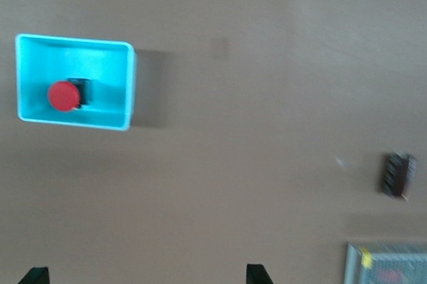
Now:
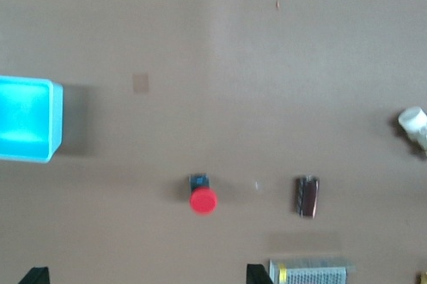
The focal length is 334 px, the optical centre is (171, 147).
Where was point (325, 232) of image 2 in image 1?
[414, 216]
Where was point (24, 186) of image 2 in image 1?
[93, 157]
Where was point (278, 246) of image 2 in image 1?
[360, 229]
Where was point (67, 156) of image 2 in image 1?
[139, 127]
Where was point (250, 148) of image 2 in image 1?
[336, 120]
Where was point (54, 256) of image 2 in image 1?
[121, 230]
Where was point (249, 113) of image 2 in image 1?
[337, 82]
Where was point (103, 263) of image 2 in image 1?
[171, 239]
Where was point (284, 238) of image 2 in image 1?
[367, 220]
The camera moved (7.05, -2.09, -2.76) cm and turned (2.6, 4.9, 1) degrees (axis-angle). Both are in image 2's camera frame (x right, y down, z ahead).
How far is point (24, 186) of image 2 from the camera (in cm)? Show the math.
In image 1: (93, 157)
Lens distortion: small
Without the rotation = (93, 157) rotated by (-2.6, -4.9, -1) degrees = (62, 174)
Parallax in x = 62 - 24 = 38 px
Pixels from centre = 62 - 171 = -109 px
Depth = (focal length · move right - pixels from centre · move ahead) / parallax = (334 · 7.05 - (-109) · (-2.76)) / 38 = (2354.7 - 300.84) / 38 = 2053.86 / 38 = 54.0 cm
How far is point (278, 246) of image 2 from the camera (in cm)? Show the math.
In image 1: (360, 229)
Lens distortion: small
Without the rotation = (360, 229) rotated by (-2.6, -4.9, -1) degrees = (327, 238)
Parallax in x = 327 - 278 = 49 px
Pixels from centre = 327 - 171 = 156 px
Depth = (focal length · move right - pixels from centre · move ahead) / parallax = (334 · 7.05 - 156 · (-2.76)) / 49 = (2354.7 - (-430.56)) / 49 = 2785.26 / 49 = 56.8 cm
